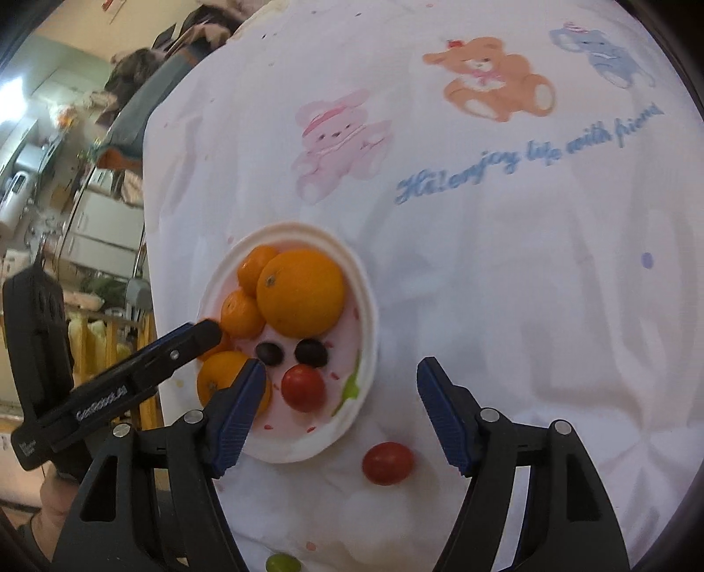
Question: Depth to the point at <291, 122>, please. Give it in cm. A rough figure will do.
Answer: Somewhere near 28 centimetres.

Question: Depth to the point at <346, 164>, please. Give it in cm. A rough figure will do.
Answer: Somewhere near 22 centimetres.

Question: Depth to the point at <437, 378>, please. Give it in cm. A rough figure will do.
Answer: Somewhere near 9 centimetres.

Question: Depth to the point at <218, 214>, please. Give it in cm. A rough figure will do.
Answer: Somewhere near 31 centimetres.

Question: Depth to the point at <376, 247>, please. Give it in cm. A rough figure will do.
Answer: Somewhere near 19 centimetres.

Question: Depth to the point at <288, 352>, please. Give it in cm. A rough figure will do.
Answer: Somewhere near 22 centimetres.

